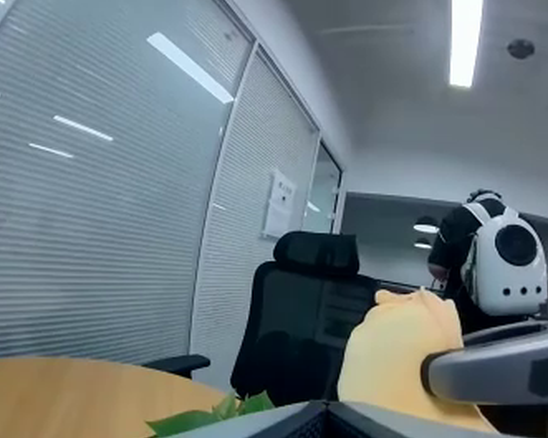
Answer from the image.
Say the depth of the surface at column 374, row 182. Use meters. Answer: 3.14 m.
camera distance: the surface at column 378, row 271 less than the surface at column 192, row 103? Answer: No.
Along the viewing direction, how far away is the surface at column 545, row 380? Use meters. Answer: 0.05 m.
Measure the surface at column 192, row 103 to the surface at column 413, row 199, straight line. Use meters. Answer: 2.69 m.
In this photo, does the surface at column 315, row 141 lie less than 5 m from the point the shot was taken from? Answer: Yes.
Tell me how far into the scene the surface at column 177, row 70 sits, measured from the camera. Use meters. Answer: 1.14 m.
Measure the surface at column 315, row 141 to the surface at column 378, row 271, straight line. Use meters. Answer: 2.09 m.
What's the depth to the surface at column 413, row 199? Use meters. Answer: 2.87 m.
